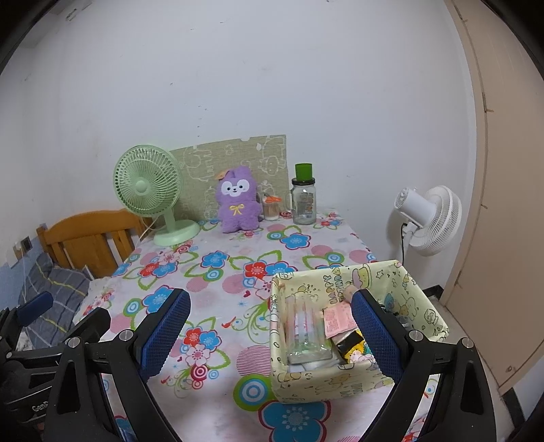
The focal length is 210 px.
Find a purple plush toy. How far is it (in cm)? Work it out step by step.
Pixel: (240, 210)
Edge pixels: (217, 201), (256, 196)
Size in the image = sqrt((256 - 217)^2 + (201 - 196)^2) = 39 px
Physical size ≈ 12.6 cm
Distance = focal length * physical size / size in the image = 210 * 12.6 / 39 = 67.8 cm
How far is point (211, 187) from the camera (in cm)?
73.7
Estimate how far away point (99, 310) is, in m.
0.11
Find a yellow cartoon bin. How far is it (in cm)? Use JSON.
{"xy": [386, 279], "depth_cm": 28.9}
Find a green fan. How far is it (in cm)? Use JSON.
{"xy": [148, 183], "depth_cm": 48.6}
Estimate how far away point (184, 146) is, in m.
0.66
